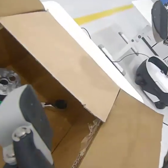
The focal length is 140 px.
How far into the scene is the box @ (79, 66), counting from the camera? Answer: ~27.6 cm.
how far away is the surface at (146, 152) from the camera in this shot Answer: ~22.7 cm.
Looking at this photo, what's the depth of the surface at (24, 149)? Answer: ~7.1 cm.
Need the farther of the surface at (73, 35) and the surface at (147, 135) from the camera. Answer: The surface at (73, 35).
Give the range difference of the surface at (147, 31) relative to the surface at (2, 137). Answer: ~136.8 cm.
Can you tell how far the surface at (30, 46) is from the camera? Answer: ~23.2 cm.
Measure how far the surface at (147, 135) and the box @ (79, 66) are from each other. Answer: ~18.5 cm.
